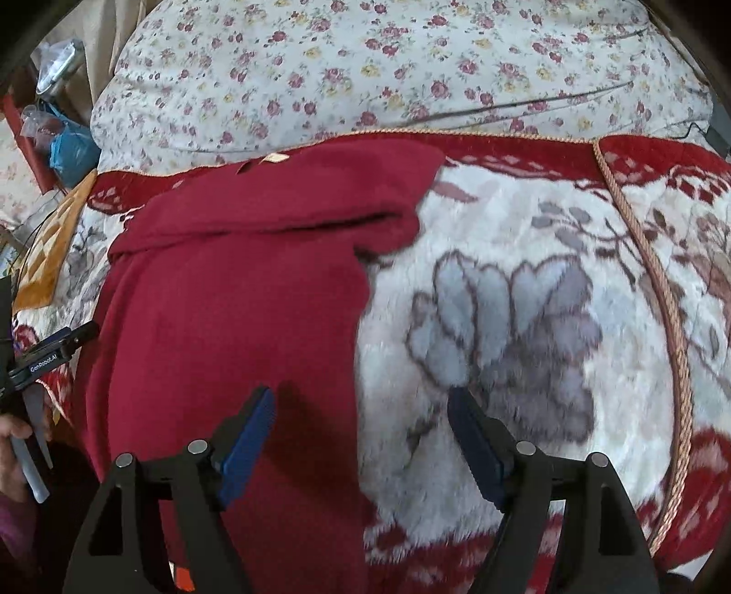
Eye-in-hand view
Q1. Tell me the distance between the camera and the garment at 238,320.
A1. It's roughly 157mm from the lens.

Q2. Which one is less deep in the scene, the surface at 535,233 or the surface at 456,414?
A2. The surface at 456,414.

Q3. camera to the surface at 543,259 distance pls
A3. 163mm from the camera.

Q4. how far away is the surface at 535,233 from the garment at 238,320
A4. It's about 220mm.

